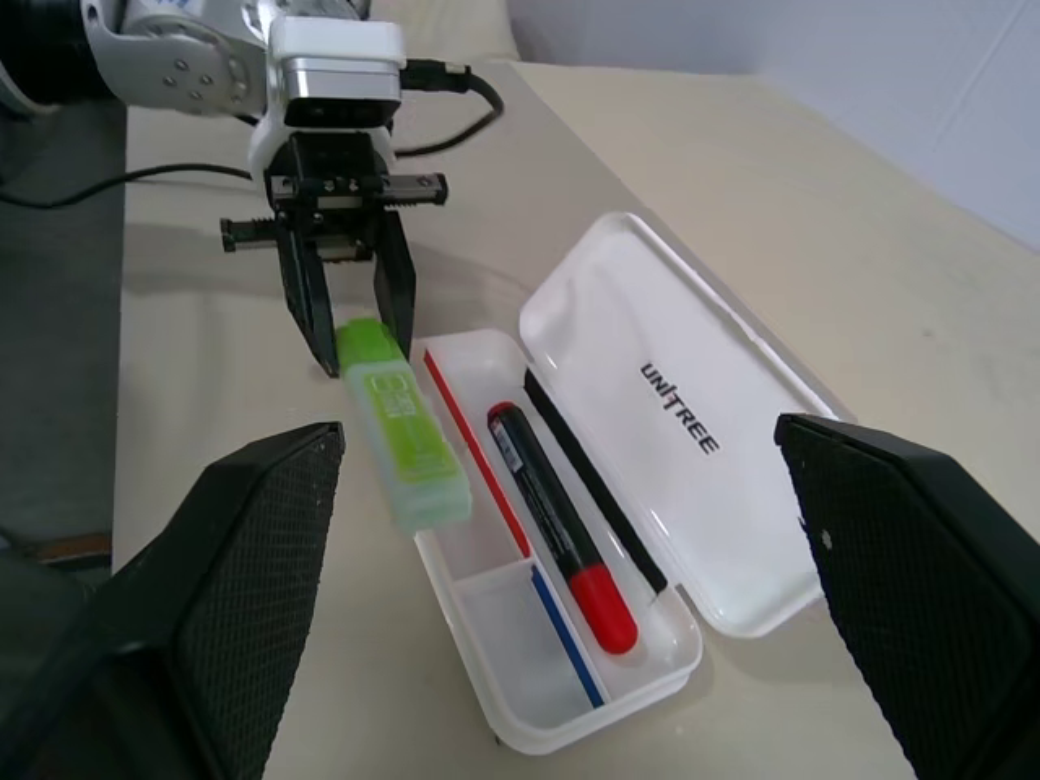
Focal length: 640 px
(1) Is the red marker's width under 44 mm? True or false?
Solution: true
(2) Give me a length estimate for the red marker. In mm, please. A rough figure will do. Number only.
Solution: 129
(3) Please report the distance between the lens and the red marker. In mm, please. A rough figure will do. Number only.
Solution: 279
